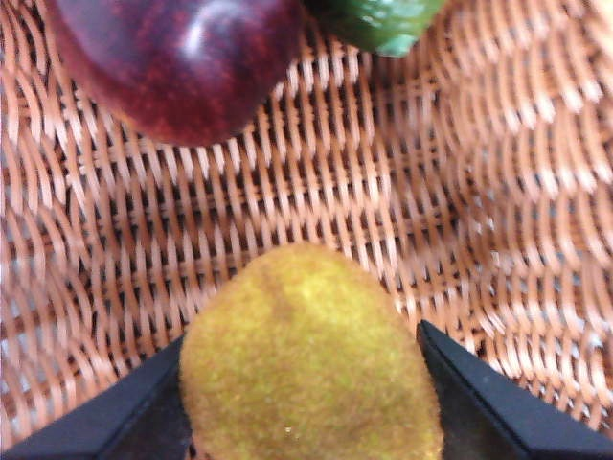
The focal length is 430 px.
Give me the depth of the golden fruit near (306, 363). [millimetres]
81 millimetres
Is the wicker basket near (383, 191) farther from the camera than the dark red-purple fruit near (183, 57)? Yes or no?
yes
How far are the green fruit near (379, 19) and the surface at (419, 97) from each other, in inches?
1.6 inches
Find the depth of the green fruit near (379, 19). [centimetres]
11.5 centimetres
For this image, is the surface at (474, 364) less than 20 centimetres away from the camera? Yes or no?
yes
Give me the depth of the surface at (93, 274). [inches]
5.8 inches
